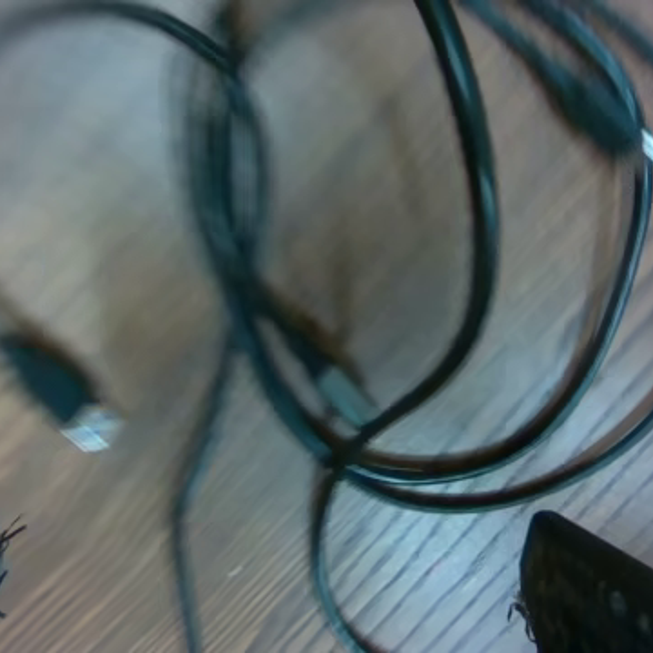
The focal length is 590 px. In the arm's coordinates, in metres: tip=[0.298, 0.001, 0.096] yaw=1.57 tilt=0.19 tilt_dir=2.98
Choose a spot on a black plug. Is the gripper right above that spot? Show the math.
Black plug: pixel (53, 381)
Going straight down, the gripper lands at: (260, 352)
Gap right in the image ≈ -0.069 m
Gap up in the image ≈ -0.010 m
Image right, in the arm's axes = (cos(yaw), sin(yaw)) = (cos(1.57), sin(1.57)) = (0.001, 1.000)
Image up, in the arm's axes = (-sin(yaw), cos(yaw)) = (-1.000, 0.001)
Move = gap right × image right + gap up × image up = -0.069 × (0.001, 1.000) + (-0.010) × (-1.000, 0.001) = (0.010, -0.069) m
Goal = tip + move = (0.298, 0.001) + (0.010, -0.069) = (0.308, -0.068) m
Distance to move = √(0.010² + (-0.069)²) = 0.070 m
Lined up (within 0.02 m)? 0.070 ≥ 0.02, so no
